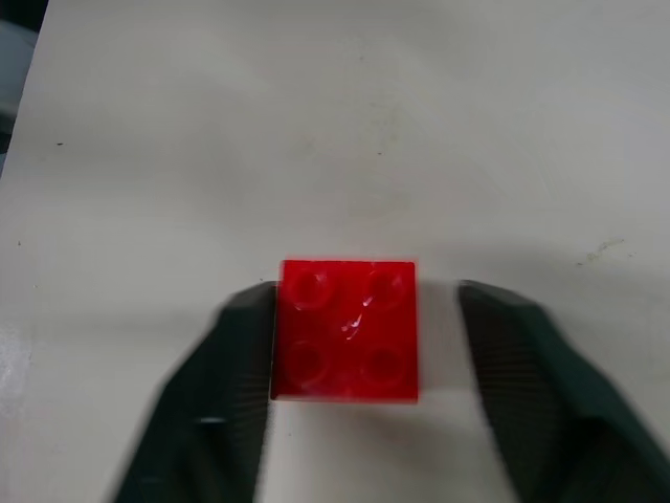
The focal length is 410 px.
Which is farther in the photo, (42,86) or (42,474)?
(42,86)

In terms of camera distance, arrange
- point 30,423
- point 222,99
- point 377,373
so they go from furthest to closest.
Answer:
1. point 222,99
2. point 30,423
3. point 377,373

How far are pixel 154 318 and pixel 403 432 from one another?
76 mm

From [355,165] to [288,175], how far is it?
2.2cm

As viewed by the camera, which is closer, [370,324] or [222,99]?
[370,324]

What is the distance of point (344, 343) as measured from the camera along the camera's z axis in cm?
8.9

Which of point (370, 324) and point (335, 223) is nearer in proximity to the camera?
point (370, 324)

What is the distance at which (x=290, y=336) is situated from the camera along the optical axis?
0.090m

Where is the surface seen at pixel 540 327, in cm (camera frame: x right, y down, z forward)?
(3.8, 1.4, 7.4)

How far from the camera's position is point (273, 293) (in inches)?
3.68

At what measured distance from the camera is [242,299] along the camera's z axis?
84 mm

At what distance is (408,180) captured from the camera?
13.4 cm

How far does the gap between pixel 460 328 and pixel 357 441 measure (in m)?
0.039

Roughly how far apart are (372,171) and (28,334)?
11.6 centimetres

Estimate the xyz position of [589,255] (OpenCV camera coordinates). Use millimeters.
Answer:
(78, 1, 123)

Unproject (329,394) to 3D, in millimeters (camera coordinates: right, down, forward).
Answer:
(0, 30, 87)

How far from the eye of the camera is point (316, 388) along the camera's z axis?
8.7cm

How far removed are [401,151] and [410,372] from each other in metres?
0.077

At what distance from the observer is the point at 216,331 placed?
0.074 metres

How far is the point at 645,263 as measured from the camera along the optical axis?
0.402ft

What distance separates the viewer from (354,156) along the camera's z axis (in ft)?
0.450

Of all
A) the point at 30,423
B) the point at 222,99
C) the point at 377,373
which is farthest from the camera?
the point at 222,99
